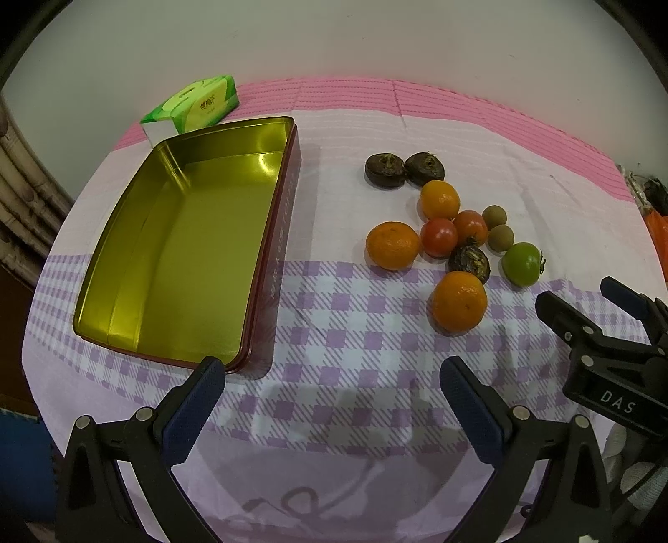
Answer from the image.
Question: Between the spot at column 144, row 326 and the spot at column 509, row 189, which is further from where the shot was taken?
Answer: That would be the spot at column 509, row 189.

Question: Between the spot at column 410, row 238 and the spot at column 544, row 211, which is further from where the shot was taken?
Answer: That would be the spot at column 544, row 211.

Question: Between the spot at column 327, row 140 and the spot at column 264, row 310, which is further from where the shot was taken?
Answer: That would be the spot at column 327, row 140.

Question: Tell me the distance between the camera and the spot at column 453, row 473.
Answer: About 13 cm from the camera.

Question: how far apart the spot at column 453, row 473 and the spot at column 327, row 140
Answer: My estimate is 34 cm.

